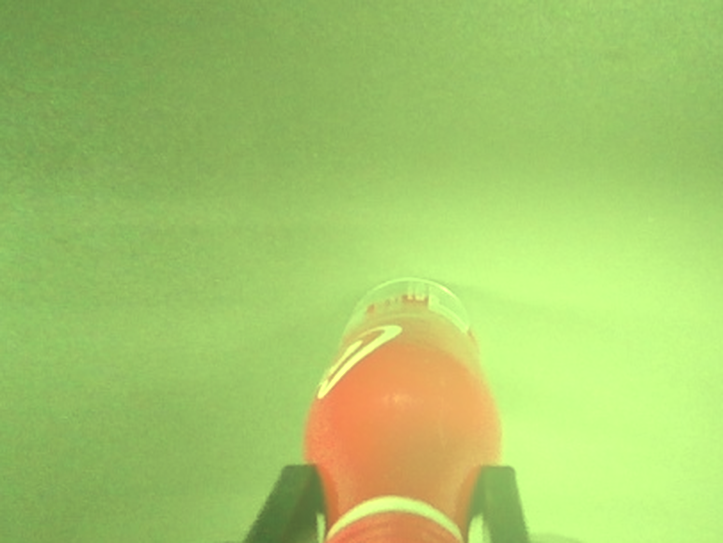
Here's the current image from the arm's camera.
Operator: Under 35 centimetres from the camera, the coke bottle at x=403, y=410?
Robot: Yes.
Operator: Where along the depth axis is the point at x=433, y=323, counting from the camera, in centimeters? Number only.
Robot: 19.2
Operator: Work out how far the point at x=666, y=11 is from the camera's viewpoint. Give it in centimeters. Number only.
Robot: 24.9
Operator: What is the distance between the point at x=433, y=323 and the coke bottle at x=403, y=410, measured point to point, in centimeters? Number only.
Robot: 5.1
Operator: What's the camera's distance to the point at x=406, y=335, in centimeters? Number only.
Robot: 17.3
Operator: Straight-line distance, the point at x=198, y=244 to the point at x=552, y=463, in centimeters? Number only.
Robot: 17.0
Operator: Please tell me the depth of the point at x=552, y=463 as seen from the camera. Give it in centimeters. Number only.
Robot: 27.9
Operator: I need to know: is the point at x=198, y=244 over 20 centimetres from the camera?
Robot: Yes.
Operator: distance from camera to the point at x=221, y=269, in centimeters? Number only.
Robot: 28.0
